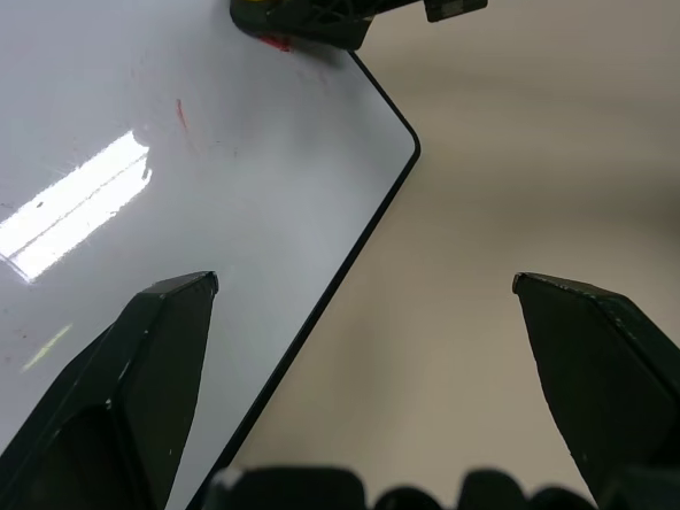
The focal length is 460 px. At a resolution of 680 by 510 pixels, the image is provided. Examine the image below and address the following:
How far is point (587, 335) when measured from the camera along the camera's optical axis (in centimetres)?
7.7

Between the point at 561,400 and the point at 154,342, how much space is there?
0.239 feet

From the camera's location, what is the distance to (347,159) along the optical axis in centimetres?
22.9

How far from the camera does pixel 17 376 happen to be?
4.68 inches

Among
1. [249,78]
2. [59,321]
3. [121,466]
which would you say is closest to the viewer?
[121,466]

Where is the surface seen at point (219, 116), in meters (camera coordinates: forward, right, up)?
(0.185, -0.049, 0.057)

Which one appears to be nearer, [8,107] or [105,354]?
[105,354]

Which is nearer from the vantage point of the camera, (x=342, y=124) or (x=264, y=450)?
(x=264, y=450)

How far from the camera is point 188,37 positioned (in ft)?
0.607

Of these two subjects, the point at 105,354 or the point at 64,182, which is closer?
the point at 105,354

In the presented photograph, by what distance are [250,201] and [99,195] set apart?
0.057m

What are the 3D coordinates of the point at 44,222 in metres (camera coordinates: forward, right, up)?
(0.133, -0.088, 0.010)

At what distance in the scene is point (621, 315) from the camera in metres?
0.073

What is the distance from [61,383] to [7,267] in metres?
0.085

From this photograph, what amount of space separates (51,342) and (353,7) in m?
0.165

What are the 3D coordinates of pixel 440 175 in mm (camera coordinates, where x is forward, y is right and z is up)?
(269, 59, 47)

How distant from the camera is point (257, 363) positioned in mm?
167

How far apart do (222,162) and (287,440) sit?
0.356 feet

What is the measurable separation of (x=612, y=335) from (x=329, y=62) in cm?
20.9

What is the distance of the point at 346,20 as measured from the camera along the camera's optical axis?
0.189 m

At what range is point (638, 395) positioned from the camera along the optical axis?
6.6 centimetres

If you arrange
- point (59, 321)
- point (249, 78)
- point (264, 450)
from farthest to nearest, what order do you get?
1. point (249, 78)
2. point (264, 450)
3. point (59, 321)

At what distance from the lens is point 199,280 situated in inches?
3.65
